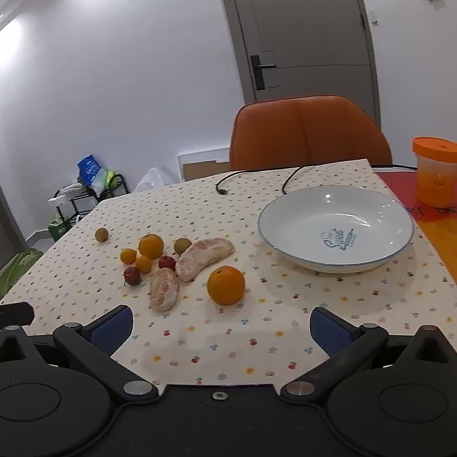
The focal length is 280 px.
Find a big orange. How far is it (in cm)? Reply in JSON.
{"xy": [225, 285], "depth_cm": 28.7}
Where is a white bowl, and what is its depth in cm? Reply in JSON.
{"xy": [290, 208], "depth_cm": 40.6}
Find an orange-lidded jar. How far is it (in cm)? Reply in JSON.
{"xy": [438, 170], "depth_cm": 33.9}
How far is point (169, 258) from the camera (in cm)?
36.8
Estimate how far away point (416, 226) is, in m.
0.335
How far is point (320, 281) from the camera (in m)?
0.298
